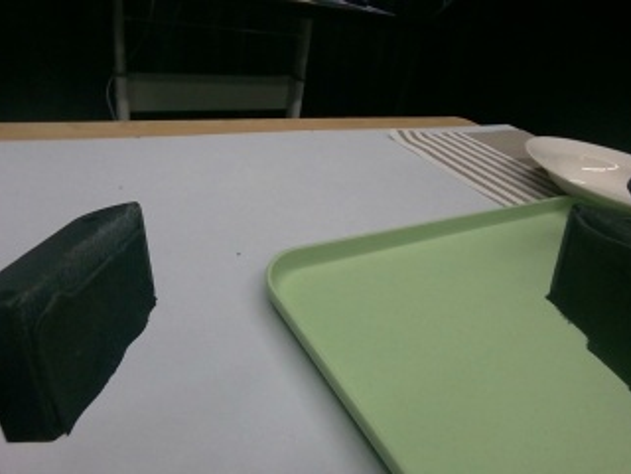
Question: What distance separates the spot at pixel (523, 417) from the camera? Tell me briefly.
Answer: About 0.209 m from the camera.

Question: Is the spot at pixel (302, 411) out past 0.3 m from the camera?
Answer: no

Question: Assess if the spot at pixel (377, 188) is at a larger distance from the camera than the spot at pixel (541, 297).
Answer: yes

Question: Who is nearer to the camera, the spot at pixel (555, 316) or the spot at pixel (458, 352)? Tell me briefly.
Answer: That would be the spot at pixel (458, 352).

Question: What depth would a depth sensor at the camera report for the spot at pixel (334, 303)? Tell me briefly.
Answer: Estimated at 0.259 m.

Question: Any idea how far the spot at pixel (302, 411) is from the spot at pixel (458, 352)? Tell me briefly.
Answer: Close to 0.099 m.

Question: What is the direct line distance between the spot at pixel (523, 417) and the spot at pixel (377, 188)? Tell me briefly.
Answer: Straight line: 0.251 m.

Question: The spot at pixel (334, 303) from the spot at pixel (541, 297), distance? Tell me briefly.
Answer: Approximately 0.153 m.

